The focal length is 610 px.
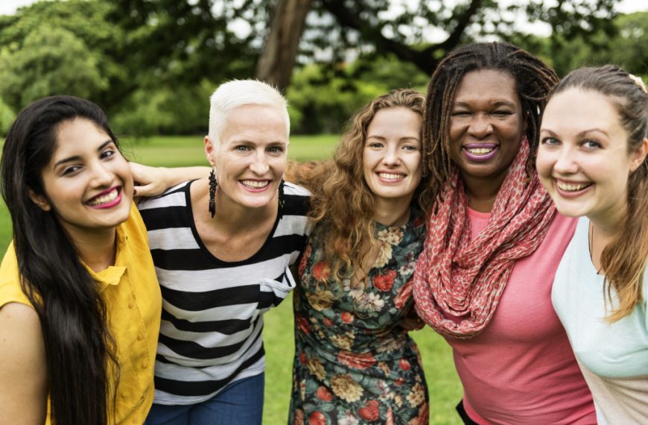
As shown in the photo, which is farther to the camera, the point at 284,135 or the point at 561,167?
the point at 284,135

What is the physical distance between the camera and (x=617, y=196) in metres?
2.06

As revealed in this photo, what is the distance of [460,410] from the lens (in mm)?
3020

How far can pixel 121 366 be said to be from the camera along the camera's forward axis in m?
2.42

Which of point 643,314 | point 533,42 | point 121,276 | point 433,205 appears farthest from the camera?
point 533,42

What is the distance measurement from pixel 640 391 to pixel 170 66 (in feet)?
46.6

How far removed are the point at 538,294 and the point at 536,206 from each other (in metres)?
0.37

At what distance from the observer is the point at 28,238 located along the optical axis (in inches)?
85.3

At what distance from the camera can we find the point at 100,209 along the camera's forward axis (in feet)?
7.43

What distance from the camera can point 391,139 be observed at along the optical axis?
293 cm

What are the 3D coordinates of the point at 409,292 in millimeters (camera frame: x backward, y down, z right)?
(-2930, 387, 412)

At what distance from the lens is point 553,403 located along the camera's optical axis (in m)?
2.57

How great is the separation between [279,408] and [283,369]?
30.8 inches

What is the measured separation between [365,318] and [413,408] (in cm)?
53

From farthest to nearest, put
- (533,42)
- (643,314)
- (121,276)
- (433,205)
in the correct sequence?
(533,42) → (433,205) → (121,276) → (643,314)

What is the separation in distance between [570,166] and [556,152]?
0.33 feet

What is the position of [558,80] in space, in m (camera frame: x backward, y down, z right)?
(-2.79, -0.61, 1.08)

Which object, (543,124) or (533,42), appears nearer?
(543,124)

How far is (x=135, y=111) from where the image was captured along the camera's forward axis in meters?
19.3

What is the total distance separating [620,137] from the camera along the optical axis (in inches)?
80.0

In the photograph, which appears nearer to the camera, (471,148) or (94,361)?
(94,361)

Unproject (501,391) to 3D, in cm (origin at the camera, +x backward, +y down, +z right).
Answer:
(-265, 78, 78)

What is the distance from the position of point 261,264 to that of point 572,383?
1467 mm
